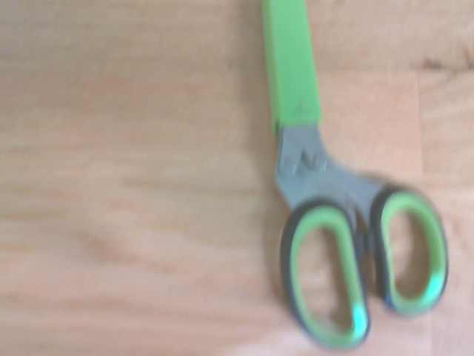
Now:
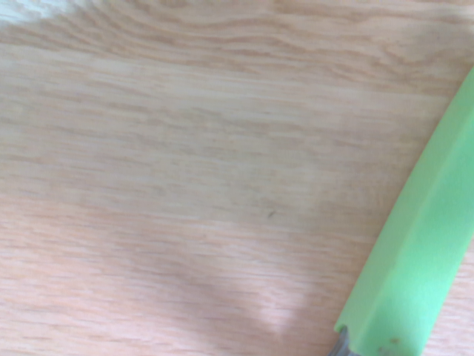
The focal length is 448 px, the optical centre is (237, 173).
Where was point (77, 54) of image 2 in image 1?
out of view
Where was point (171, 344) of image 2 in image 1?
[176, 158]
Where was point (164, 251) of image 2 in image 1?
[164, 99]
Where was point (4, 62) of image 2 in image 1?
out of view
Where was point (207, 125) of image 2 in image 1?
[182, 13]
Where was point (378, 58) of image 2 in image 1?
out of view
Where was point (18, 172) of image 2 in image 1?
[57, 57]
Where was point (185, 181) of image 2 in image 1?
[172, 51]
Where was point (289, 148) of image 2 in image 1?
[239, 22]
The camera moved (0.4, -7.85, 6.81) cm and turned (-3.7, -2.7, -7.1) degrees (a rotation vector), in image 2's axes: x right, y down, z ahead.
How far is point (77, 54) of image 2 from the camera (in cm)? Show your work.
Match in image 1: out of view, so can't triangulate
Depth ≈ 15.0 cm
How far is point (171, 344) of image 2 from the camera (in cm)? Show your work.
Match in image 1: (176, 158)
Lens distortion: small
Without the rotation = (176, 158) rotated by (3.7, 2.7, 7.1) degrees = (201, 123)
Shift in y = 123 − 344 = -221 px
Pixels from centre = 123 − 173 = -50 px
Depth = (focal length × move down − pixels from centre × move ahead) / shift = (448 × (-7.85) − (-50) × 6.81) / (-221) = (-3516.8 − (-340.5)) / (-221) = -3176.3 / (-221) = 14.4 cm
